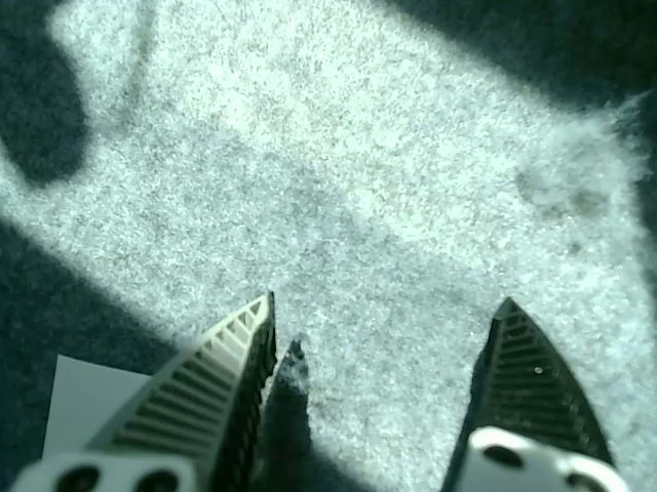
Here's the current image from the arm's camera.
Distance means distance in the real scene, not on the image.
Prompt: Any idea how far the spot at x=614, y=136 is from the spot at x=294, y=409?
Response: The straight-line distance between the spot at x=614, y=136 and the spot at x=294, y=409 is 0.127m.

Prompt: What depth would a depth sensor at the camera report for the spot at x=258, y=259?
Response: The spot at x=258, y=259 sits 0.150m from the camera.

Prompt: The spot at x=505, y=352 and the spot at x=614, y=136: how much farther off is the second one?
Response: Behind the spot at x=505, y=352, at a greater camera distance, sits the spot at x=614, y=136, by 0.033m.

